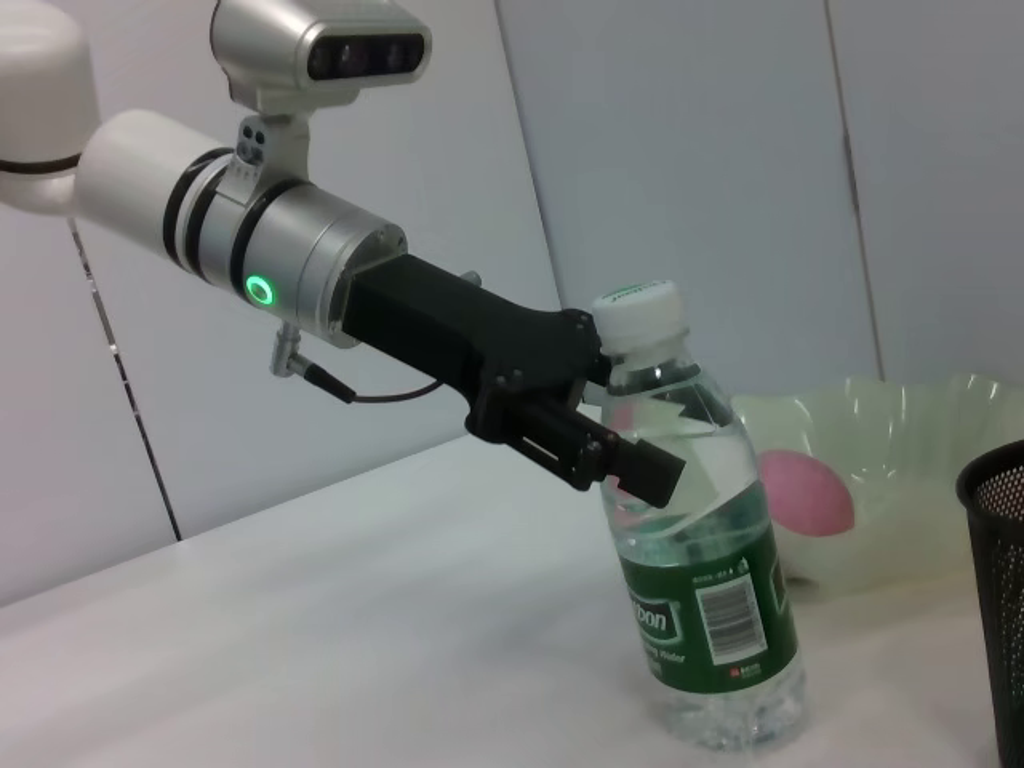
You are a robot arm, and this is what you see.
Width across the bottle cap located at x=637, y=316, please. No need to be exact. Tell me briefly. Approximately 22 millimeters.
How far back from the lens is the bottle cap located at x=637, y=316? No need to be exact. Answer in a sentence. The bottle cap located at x=637, y=316 sits about 341 millimeters away.
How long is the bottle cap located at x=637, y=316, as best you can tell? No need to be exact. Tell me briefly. Estimated 31 millimeters.
